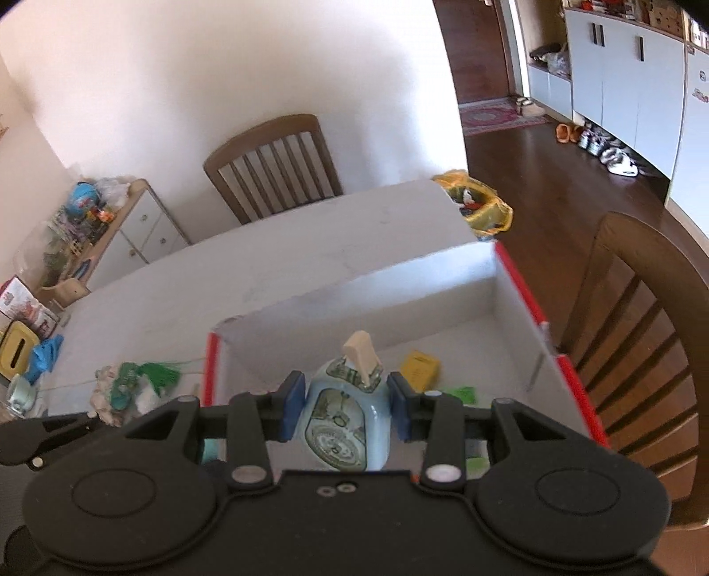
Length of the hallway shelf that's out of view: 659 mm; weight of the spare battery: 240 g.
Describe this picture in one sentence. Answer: A black gripper holds a small pale blue object above an open white box with red edges on a table, with wooden chairs around it and white cabinets and shoes in the background.
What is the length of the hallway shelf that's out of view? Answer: The hallway shelf is 659 mm long.
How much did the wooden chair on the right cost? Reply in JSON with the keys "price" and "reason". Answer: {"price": null, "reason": "The photo can't show what the chair cost."}
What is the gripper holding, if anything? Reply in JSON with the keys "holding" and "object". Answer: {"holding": true, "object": "a small pale blue device with a clear window showing round parts inside, like a correction-tape dispenser"}
How much more remote from the camera is the spot at pixel (331,157) than the spot at pixel (597,501) (m)? Round it. Number only. Answer: 1.15
how far away is the pale blue correction-tape dispenser @ (344,421) from the camera in this shot
Answer in m. Round it. Number only. Answer: 0.12
